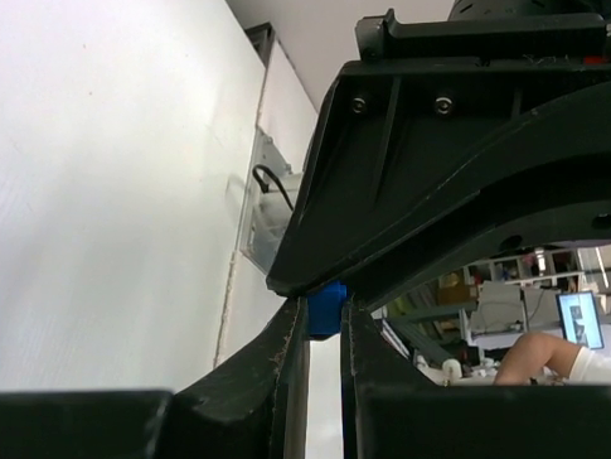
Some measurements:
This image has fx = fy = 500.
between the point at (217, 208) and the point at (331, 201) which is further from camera point at (217, 208)
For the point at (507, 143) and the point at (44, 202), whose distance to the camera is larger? point at (44, 202)
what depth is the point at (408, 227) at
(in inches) 5.7
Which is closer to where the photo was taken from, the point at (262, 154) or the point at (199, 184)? point at (199, 184)
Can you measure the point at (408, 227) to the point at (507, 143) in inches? 1.5
